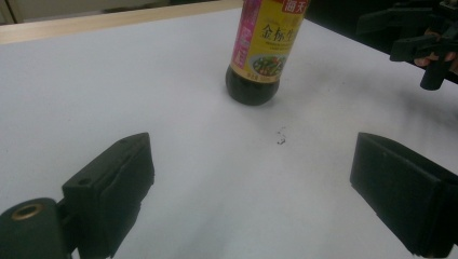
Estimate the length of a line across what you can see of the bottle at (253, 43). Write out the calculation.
Real size: about 5.7 cm
Edge pixels: (236, 37), (287, 56)
Apparent size = sqrt((287 - 236)^2 + (56 - 37)^2) = 54 px
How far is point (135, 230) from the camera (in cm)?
15.9
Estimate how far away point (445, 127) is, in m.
0.343
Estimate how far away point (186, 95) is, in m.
0.275
